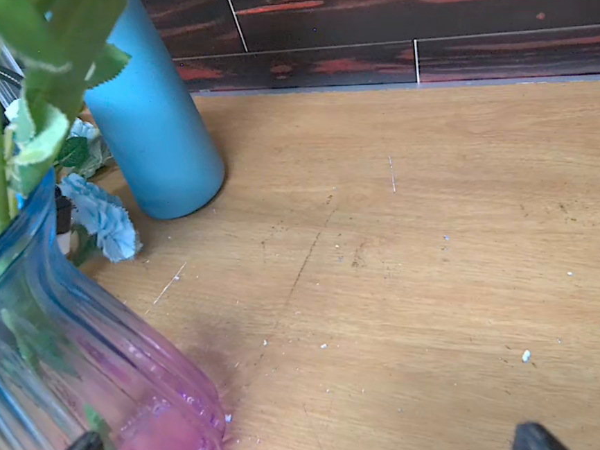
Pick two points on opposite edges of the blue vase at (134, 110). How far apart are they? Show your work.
Physical size ≈ 8.7 cm
Edges: (100, 128), (185, 85)
Size in the image = sqrt((185 - 100)^2 + (128 - 85)^2) = 95 px
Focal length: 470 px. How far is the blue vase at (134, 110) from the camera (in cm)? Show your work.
Depth = focal length * physical size / size in the image = 470 * 8.7 / 95 = 43.0 cm
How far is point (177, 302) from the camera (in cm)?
40.7
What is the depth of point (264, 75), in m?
0.648
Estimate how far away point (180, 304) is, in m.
0.404
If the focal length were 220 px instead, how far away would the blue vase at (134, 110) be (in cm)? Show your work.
Depth = focal length * physical size / size in the image = 220 * 8.7 / 95 = 20.1 cm
